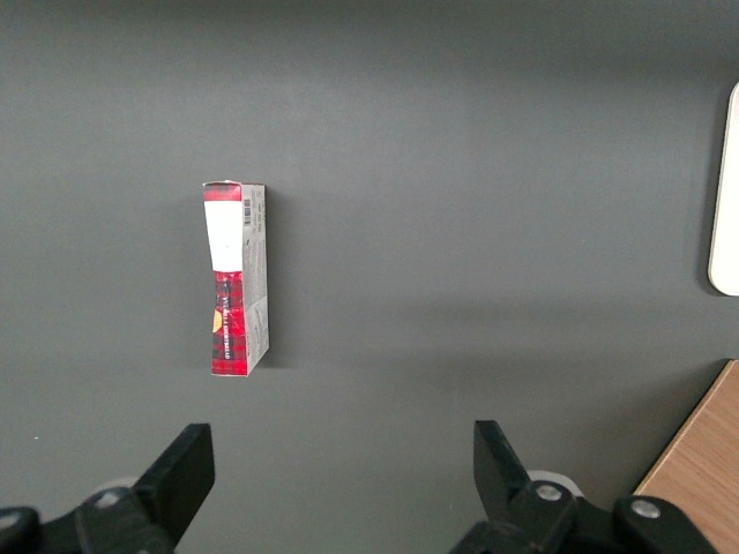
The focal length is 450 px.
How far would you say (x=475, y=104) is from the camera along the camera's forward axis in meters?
0.514

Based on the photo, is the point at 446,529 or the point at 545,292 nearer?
the point at 545,292

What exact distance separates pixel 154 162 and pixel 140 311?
0.608 feet

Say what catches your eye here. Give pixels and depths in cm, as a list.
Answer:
- red-and-grey carton [237, 279]: 45.2 cm

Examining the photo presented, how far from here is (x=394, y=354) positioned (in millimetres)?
575

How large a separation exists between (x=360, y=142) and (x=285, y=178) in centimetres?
9.8

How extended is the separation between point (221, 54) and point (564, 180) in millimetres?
423

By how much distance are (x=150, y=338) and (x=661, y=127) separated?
67.2cm

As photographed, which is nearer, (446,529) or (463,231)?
(463,231)

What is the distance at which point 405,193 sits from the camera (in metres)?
0.534

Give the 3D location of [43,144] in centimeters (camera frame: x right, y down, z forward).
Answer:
(-38.8, -16.3, 52.4)

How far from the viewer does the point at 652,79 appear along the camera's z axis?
0.509 meters

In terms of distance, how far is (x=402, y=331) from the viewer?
0.568 meters

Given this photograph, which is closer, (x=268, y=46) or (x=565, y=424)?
(x=268, y=46)

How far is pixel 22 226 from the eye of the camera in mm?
542

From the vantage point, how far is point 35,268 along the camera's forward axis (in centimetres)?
55.1

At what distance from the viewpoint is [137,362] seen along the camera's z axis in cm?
57.5

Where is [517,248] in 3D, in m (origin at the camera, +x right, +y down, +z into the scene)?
(0.177, -0.042, 0.547)
